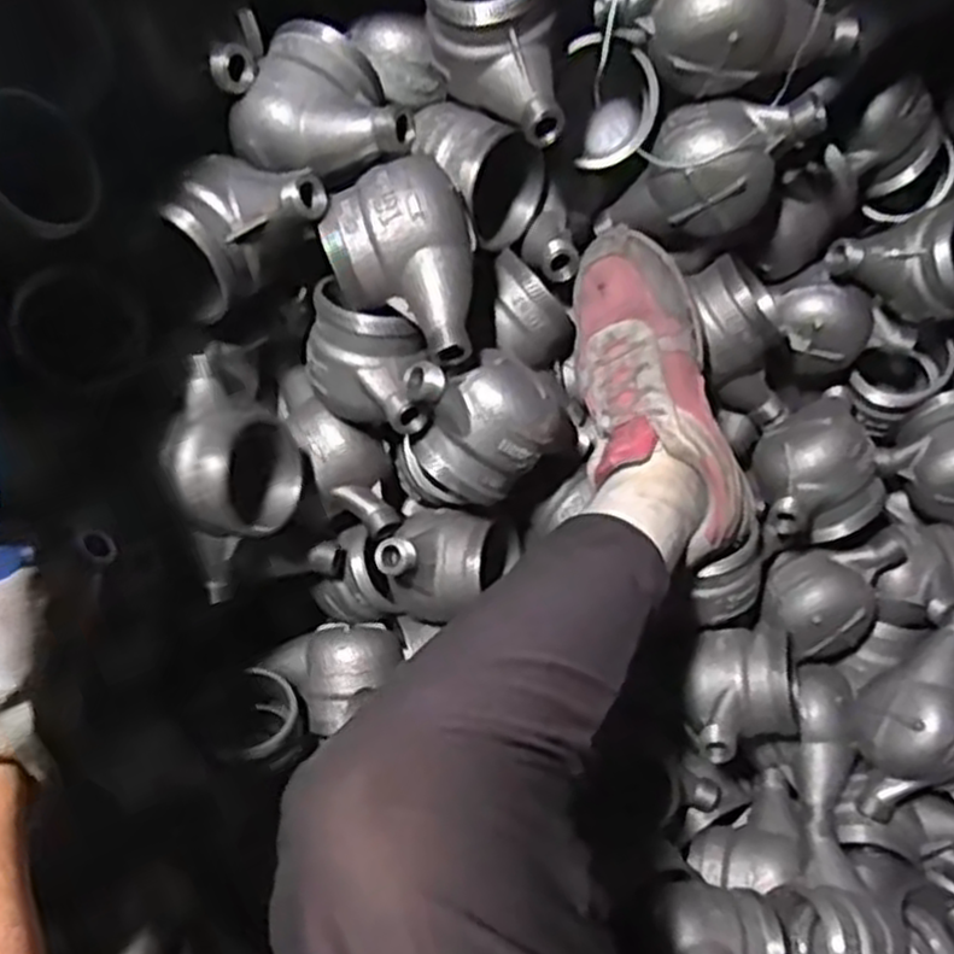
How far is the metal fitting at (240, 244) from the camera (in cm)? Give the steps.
Endpoints: (320, 180), (200, 317)
Actual span ≈ 11.1 cm
Span in the image = √((320 − 200)² + (317 − 180)²) = 182 px
Focal length ≈ 900 px
Depth = focal length × actual span ÷ span in the image = 900 × 11.1 ÷ 182 = 54.9 cm
